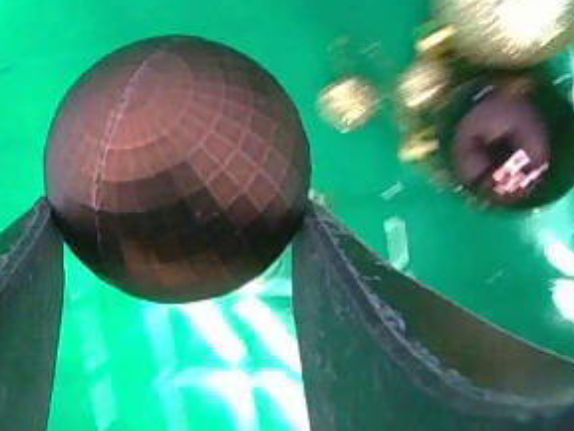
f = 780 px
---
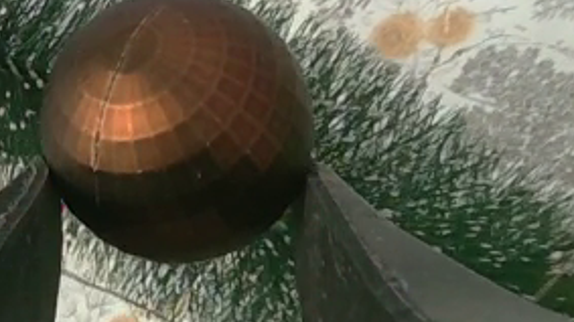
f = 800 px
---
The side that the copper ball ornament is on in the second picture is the left.
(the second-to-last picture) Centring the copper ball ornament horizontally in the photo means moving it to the right.
